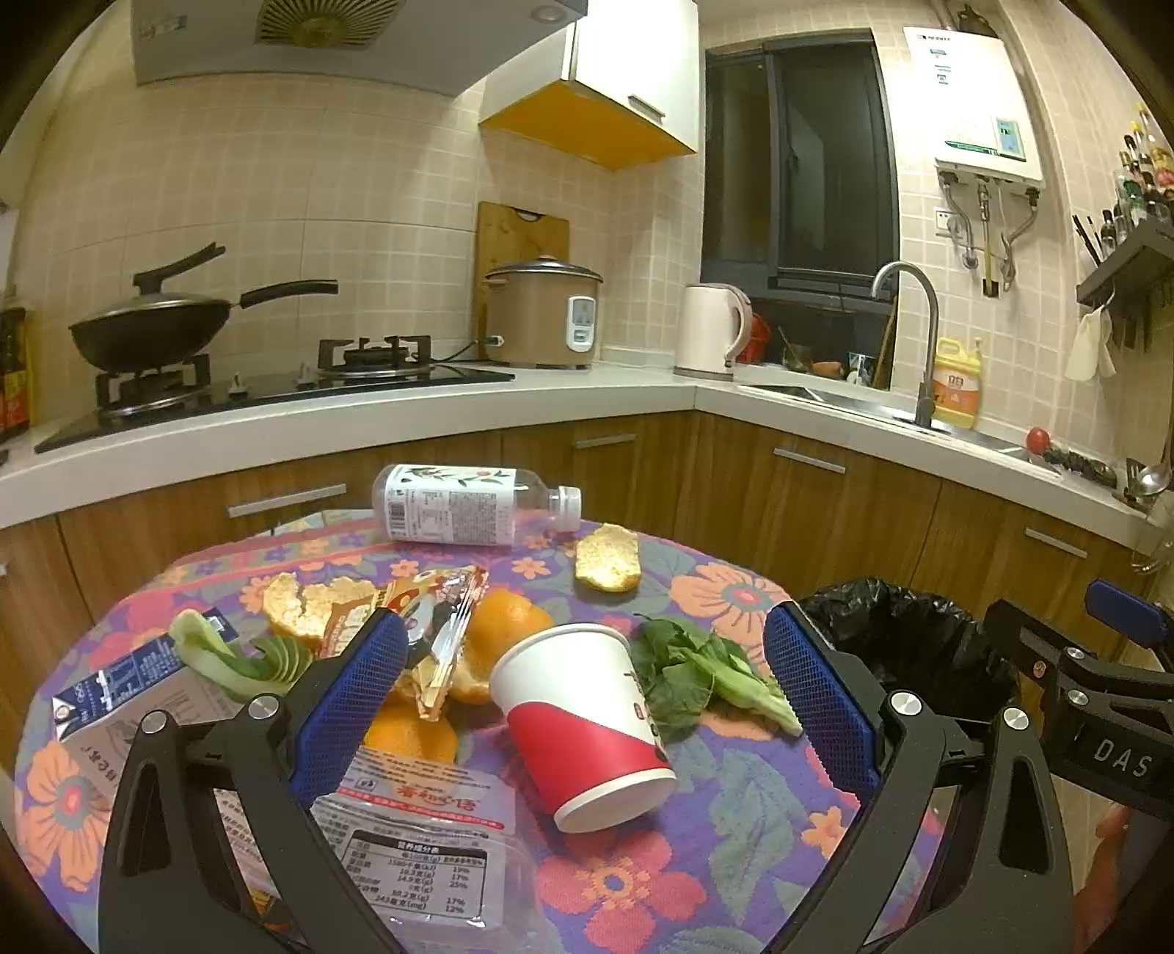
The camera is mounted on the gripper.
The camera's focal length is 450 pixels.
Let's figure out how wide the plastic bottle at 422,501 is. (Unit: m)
0.067

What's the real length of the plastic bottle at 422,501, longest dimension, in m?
0.181

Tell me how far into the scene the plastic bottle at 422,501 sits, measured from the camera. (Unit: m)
0.359

